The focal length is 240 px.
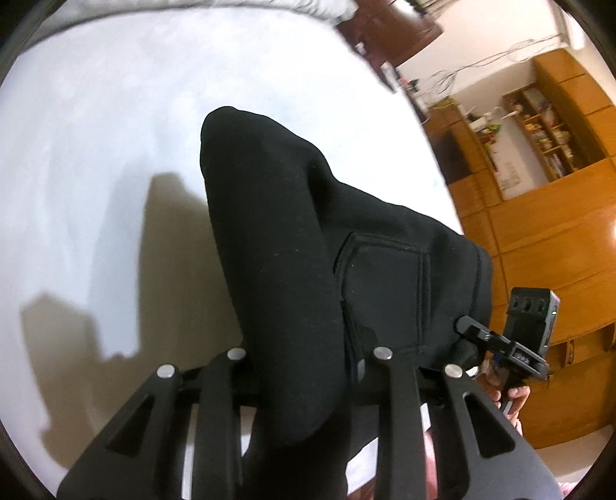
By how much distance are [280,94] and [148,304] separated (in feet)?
1.225

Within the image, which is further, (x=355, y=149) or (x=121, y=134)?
(x=355, y=149)

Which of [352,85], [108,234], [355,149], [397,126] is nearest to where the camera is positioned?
[108,234]

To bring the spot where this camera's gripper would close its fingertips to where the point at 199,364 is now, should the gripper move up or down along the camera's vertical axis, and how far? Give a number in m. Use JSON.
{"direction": "down", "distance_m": 0.045}

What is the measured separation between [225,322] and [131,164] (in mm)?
161

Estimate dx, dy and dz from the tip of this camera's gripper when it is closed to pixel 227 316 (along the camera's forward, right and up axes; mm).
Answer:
(50, -65, -14)

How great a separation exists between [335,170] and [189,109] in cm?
23.4

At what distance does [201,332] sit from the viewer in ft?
0.528

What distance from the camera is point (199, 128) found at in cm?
21.6

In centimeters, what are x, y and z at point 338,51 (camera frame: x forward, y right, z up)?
(67.2, 11.8, 79.6)

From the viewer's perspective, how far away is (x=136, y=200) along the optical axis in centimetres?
15.3

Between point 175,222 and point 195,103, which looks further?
point 195,103

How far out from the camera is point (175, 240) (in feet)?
0.559

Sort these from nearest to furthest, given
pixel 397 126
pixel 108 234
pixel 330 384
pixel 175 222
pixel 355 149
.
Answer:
pixel 330 384 < pixel 108 234 < pixel 175 222 < pixel 355 149 < pixel 397 126

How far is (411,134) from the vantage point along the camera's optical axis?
0.801m

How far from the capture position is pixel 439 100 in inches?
71.26

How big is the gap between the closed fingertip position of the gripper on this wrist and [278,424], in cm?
6.7

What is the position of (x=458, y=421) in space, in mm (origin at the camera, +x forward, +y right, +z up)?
(44, 42, -46)

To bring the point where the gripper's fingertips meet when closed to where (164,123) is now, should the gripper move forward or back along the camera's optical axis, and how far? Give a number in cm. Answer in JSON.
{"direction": "forward", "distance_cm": 5.6}

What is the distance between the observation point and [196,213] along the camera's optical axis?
189mm

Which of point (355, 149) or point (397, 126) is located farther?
point (397, 126)

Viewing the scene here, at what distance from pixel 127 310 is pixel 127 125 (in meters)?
0.175

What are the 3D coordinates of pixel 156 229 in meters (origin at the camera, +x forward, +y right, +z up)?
(0.161, -0.121, 0.020)

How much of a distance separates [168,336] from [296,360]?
0.384 ft

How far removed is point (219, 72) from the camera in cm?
26.0

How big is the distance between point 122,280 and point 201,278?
0.213 ft

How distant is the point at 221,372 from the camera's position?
2.85 inches
